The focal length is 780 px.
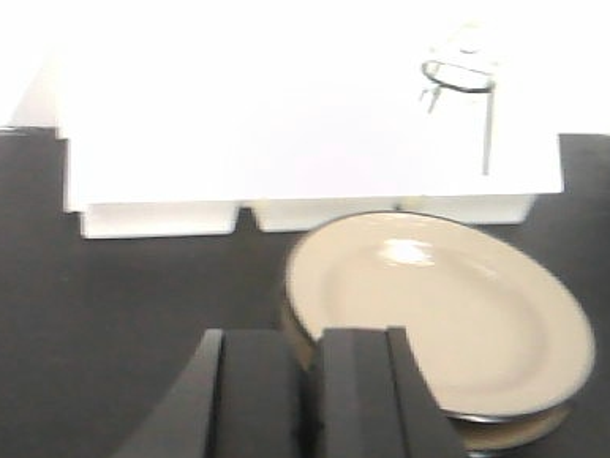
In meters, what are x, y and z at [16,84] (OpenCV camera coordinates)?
(-0.292, -0.147, 0.788)

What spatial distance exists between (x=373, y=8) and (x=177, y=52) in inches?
8.86

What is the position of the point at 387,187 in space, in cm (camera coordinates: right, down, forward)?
(7.6, -3.9, 72.1)

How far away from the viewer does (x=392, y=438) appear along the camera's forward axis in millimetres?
98

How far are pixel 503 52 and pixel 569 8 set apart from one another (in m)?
0.101

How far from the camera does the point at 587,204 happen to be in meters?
0.891

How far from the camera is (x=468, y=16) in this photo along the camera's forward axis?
0.773m

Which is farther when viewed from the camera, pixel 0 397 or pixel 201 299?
pixel 201 299

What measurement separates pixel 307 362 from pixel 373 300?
0.115m

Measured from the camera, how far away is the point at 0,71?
2.546 ft

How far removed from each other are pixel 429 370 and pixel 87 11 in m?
0.488

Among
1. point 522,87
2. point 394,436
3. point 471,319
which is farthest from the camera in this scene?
point 522,87

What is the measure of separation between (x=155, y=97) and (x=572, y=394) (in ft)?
1.725

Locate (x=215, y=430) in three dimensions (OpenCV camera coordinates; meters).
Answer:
(-0.011, 0.025, 0.099)

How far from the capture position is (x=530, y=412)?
486mm

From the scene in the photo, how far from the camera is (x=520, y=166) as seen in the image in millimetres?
814

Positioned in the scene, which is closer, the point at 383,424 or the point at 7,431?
the point at 383,424

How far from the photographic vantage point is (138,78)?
2.682 feet

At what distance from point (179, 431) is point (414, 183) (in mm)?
651

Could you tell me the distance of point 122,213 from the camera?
0.660 metres

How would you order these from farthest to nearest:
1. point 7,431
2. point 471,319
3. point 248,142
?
1. point 248,142
2. point 471,319
3. point 7,431

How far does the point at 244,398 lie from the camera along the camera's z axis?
0.107 meters
